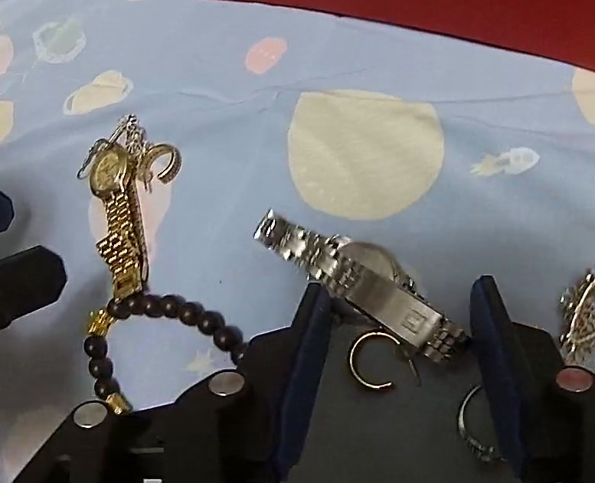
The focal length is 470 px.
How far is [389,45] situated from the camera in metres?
0.165

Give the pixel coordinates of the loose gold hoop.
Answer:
(370, 363)

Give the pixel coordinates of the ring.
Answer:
(473, 428)

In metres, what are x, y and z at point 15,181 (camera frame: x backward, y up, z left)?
(-0.214, 0.024, 0.149)

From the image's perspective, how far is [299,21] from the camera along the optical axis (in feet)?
0.612

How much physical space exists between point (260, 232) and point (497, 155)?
0.256 feet

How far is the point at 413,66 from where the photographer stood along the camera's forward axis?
15.8cm

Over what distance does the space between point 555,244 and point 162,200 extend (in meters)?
0.136

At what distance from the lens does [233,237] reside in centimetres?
15.7

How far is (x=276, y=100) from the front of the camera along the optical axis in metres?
0.170

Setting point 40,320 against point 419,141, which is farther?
point 40,320

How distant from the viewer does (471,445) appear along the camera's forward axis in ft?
0.358

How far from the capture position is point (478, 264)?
0.126 metres

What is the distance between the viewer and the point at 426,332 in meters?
0.113

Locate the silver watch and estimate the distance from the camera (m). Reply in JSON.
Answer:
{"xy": [354, 279], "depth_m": 0.124}

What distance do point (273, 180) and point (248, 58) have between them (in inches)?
2.49

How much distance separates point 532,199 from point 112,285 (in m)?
0.146

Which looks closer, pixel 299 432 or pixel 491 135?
pixel 299 432

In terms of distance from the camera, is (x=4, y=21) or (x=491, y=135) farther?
(x=4, y=21)

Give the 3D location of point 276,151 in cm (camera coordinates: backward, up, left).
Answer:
(-16.3, 3.1, 0.8)
